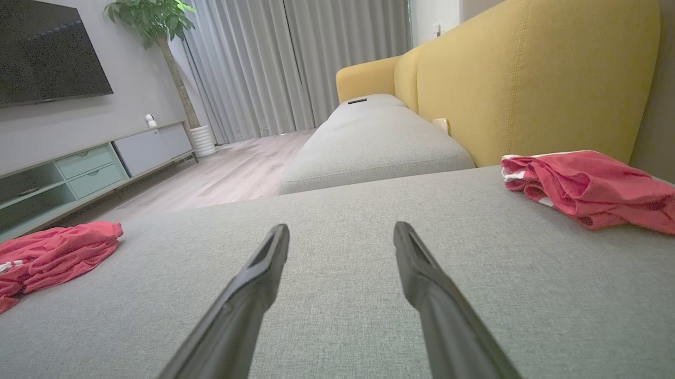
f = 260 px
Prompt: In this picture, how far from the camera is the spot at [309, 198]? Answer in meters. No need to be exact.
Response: 0.47 m

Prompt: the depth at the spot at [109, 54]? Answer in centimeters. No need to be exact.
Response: 245 cm

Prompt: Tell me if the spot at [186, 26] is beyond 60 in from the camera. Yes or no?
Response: yes

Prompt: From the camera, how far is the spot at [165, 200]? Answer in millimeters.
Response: 1989 mm

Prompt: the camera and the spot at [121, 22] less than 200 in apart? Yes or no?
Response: yes

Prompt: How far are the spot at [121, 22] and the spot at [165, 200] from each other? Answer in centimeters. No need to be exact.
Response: 219 cm

